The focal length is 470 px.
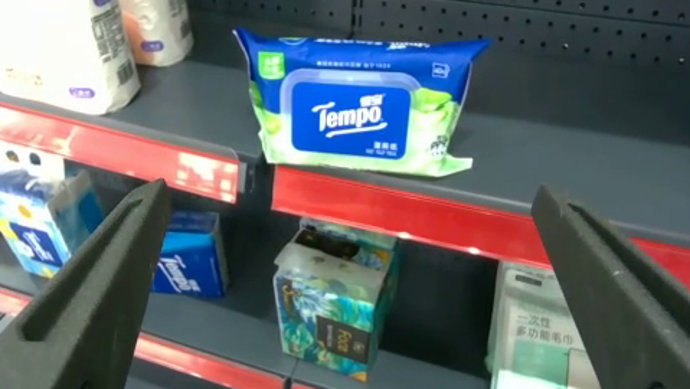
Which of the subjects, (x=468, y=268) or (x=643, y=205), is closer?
(x=643, y=205)

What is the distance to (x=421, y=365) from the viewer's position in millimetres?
707

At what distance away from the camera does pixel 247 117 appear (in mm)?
463

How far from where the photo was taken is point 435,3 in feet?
1.953

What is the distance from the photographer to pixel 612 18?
55.5 cm

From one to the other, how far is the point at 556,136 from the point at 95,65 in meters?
0.438

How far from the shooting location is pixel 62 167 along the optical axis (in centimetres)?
70.1

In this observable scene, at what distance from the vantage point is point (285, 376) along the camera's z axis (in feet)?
2.205

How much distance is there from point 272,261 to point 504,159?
1.658 feet

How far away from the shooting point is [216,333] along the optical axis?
2.367ft

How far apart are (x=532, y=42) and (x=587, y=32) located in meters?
0.058

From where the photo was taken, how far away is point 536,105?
0.511 meters

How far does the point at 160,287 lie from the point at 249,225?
7.98 inches

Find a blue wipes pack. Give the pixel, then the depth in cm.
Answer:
[355, 97], 38.2 cm

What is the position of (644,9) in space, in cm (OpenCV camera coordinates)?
(32.3, -20.0, 54.2)

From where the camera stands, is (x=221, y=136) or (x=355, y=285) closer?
(x=221, y=136)

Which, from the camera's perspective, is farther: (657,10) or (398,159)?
(657,10)

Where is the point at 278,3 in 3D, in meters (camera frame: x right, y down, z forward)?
(-0.090, -0.256, 0.646)
